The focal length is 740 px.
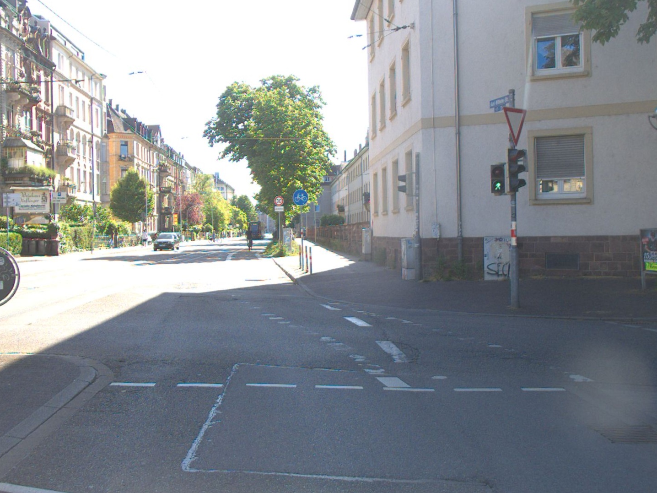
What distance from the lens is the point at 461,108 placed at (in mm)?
19521

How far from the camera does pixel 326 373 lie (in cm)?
818

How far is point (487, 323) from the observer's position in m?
12.5

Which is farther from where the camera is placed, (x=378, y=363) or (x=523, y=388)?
(x=378, y=363)

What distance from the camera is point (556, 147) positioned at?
1900cm

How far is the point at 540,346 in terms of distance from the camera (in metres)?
9.82

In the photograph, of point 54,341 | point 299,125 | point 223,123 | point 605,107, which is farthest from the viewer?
point 223,123

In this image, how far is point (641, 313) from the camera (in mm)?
13418

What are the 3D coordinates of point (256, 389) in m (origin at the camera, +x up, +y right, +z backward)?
(-1.33, -0.70, -7.19)

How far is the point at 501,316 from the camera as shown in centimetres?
1409

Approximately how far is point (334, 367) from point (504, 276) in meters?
11.2

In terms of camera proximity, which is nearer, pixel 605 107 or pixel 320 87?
pixel 605 107

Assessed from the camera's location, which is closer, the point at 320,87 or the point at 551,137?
the point at 551,137

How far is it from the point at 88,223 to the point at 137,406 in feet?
192

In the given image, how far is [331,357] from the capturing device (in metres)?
9.03

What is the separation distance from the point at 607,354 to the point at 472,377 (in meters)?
2.14

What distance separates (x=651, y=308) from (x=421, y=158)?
785 centimetres

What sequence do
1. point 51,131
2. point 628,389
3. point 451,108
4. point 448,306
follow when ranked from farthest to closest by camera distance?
point 51,131
point 451,108
point 448,306
point 628,389

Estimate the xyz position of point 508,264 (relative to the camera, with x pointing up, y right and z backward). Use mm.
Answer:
(-425, 4554, -18950)

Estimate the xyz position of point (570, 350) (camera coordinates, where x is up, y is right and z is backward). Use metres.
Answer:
(-1.25, 3.06, -9.53)

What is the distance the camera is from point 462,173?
19538 millimetres

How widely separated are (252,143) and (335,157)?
26.6 feet

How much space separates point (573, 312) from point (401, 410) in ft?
26.9
